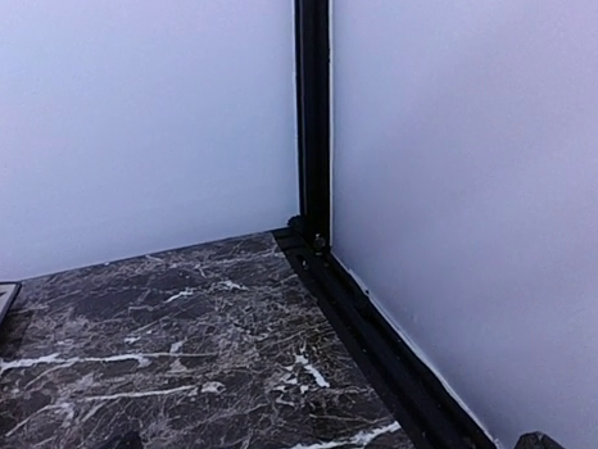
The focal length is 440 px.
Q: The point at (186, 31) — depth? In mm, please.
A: 422 mm
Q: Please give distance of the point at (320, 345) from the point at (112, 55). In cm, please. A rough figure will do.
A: 35 cm
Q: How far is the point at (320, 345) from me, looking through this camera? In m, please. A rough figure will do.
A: 0.33 m
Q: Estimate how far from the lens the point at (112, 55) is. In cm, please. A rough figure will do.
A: 41 cm
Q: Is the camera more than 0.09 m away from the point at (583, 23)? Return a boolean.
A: True
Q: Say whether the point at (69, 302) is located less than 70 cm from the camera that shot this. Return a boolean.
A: True
